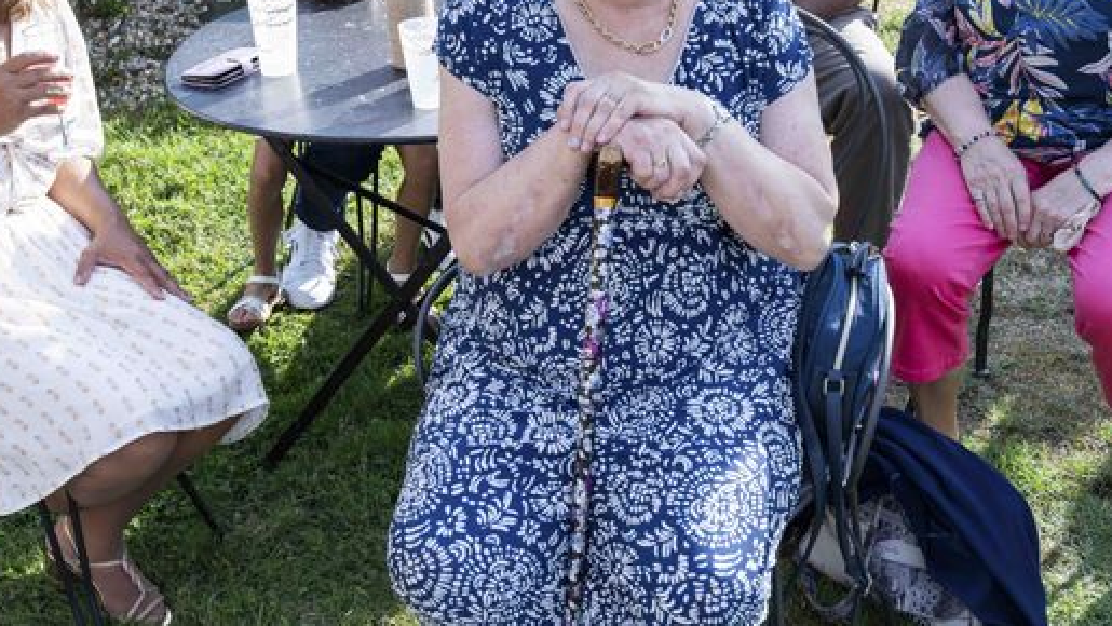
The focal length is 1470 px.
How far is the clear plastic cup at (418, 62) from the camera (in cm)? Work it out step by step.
Endpoints: (418, 17), (420, 110)
True size: about 18.4 cm
Apparent size = sqrt((420 - 418)^2 + (110 - 17)^2) = 93 px
Distance = focal length * true size / apparent size = 1470 * 18.4 / 93 = 290.8 cm
